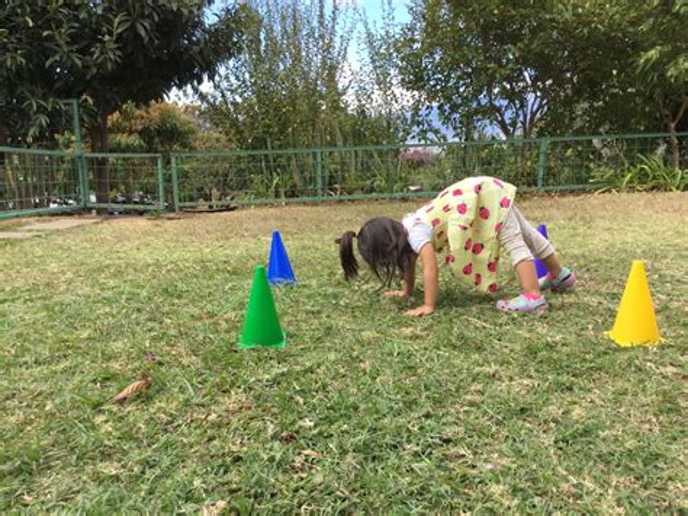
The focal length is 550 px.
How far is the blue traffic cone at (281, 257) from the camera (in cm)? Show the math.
Edge pixels: (273, 231), (290, 283)
Real size ≈ 35.3 cm
Size in pixels = √((290 - 273)² + (283 - 231)²) = 55 px
Distance from the camera = focal length · real size / size in pixels = 550 · 35.3 / 55 = 353.0 cm
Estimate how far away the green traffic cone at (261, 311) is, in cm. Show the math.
Edge pixels: (261, 265), (261, 347)
Real size ≈ 34.1 cm
Size in pixels = 347 - 265 = 82 px
Distance from the camera = focal length · real size / size in pixels = 550 · 34.1 / 82 = 228.7 cm
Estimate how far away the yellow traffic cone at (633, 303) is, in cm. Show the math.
Edge pixels: (633, 260), (652, 344)
Real size ≈ 35.4 cm
Size in pixels = √((652 - 633)² + (344 - 260)²) = 86 px
Distance from the camera = focal length · real size / size in pixels = 550 · 35.4 / 86 = 226.4 cm
